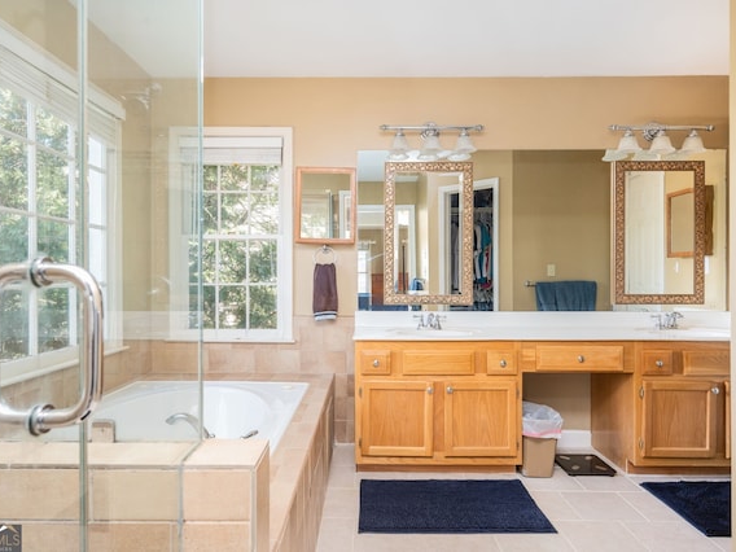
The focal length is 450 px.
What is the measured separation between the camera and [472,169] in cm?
313

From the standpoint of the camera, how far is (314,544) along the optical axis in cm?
192

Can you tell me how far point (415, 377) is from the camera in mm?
2641

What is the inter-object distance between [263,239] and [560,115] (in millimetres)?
2243

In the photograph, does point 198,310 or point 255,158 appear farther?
point 255,158

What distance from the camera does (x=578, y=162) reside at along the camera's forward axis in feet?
10.3

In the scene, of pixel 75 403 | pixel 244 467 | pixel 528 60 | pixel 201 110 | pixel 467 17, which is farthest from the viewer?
pixel 528 60

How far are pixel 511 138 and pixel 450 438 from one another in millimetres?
2049

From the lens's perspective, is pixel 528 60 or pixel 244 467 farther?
pixel 528 60

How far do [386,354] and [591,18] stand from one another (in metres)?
2.17

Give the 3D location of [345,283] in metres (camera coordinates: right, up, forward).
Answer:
(-0.16, -0.05, 3.14)

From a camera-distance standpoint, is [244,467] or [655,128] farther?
[655,128]

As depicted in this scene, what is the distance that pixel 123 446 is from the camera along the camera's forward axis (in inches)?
35.6

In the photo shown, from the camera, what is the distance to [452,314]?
3.12 m

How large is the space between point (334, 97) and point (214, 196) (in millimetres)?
1097

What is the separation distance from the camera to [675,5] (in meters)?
2.37

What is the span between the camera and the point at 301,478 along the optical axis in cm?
156

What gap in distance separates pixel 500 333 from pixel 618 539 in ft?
3.77

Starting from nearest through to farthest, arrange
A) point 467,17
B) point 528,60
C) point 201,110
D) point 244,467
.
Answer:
point 244,467 < point 201,110 < point 467,17 < point 528,60

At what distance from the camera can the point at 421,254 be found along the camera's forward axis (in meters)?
3.12

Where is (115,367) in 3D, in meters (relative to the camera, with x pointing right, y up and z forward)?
(-0.53, -0.19, 0.92)

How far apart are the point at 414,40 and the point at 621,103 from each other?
158cm

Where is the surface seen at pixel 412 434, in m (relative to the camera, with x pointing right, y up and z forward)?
(0.26, -0.93, 2.63)
